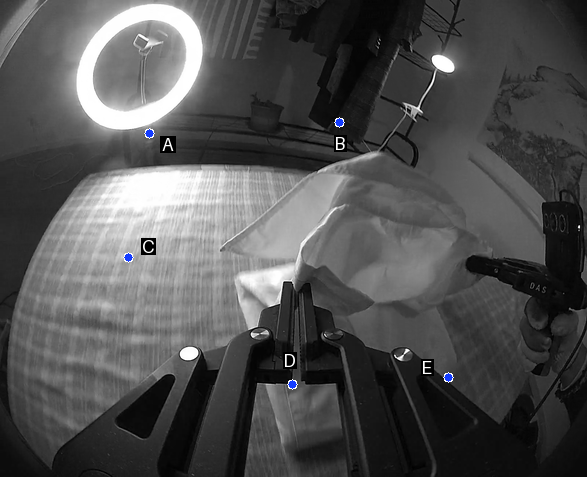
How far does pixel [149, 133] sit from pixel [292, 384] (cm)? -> 50.9 cm.
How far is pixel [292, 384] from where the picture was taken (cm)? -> 17.4 cm.
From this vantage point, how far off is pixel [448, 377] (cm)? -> 19.0 cm.
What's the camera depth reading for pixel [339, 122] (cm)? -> 80.8 cm.
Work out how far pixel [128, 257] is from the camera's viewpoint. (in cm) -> 23.3 cm.
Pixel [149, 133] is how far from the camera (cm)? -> 37.5 cm.
